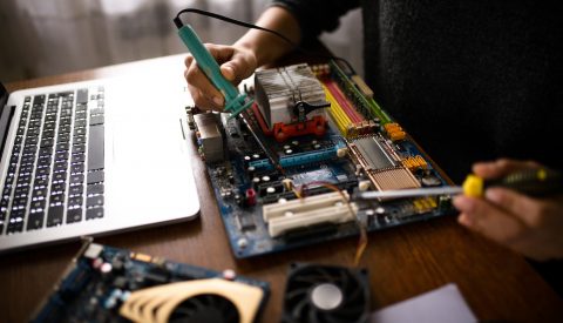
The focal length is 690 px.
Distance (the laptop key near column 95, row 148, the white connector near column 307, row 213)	24 centimeters
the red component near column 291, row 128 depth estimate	71 centimeters
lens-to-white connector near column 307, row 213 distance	62 centimeters
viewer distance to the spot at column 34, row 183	67 centimeters
